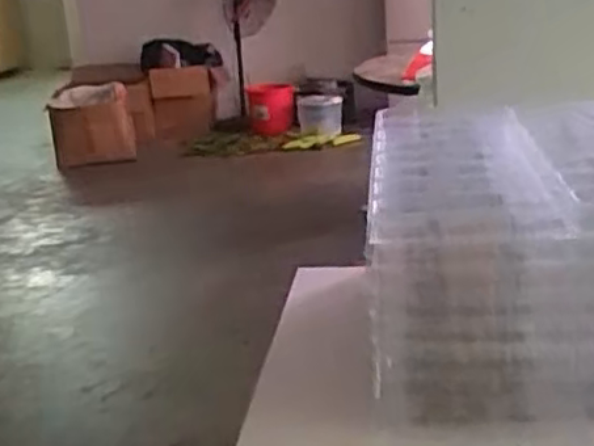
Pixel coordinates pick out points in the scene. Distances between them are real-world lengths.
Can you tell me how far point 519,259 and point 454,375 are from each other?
0.387 feet

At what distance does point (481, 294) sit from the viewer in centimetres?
66.9

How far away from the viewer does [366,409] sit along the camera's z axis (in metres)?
0.735

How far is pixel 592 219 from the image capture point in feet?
2.216

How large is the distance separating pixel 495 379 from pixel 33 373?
7.241ft

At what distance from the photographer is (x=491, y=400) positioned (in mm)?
705

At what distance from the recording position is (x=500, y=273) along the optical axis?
2.187 feet

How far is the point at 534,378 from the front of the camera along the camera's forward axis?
0.686 m

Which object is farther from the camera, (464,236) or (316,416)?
(316,416)

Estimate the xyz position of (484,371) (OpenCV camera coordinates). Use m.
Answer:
(0.164, 0.130, 0.696)

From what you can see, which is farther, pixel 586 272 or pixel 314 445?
pixel 314 445

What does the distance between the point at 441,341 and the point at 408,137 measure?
0.382 m

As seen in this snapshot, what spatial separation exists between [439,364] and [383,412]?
0.239 ft

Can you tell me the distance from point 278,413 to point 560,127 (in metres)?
0.490

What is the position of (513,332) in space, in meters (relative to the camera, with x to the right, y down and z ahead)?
(0.187, 0.095, 0.686)

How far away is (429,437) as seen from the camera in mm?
691

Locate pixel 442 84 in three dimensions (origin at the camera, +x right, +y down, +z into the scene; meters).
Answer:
(0.464, -0.440, 2.537)

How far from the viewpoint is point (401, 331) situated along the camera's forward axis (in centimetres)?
70.4

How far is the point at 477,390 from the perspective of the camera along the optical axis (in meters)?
0.703

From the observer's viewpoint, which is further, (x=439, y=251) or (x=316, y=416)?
(x=316, y=416)

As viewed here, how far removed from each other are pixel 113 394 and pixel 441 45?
147.0cm
